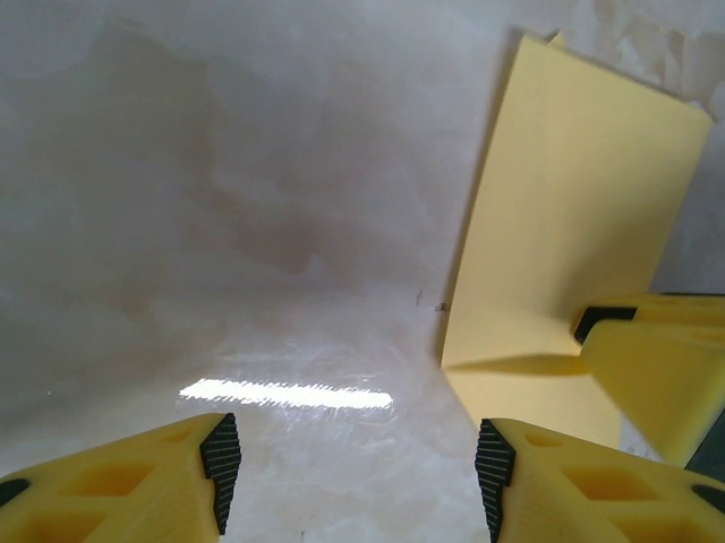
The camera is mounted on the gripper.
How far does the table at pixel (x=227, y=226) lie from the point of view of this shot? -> It's about 10.4 cm away.
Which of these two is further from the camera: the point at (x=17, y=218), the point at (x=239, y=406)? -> Farther: the point at (x=239, y=406)
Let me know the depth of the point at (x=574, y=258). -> Its depth is about 15.4 cm.
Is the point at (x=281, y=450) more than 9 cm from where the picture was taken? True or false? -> True.
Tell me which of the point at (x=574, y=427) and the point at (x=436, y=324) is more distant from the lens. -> The point at (x=574, y=427).
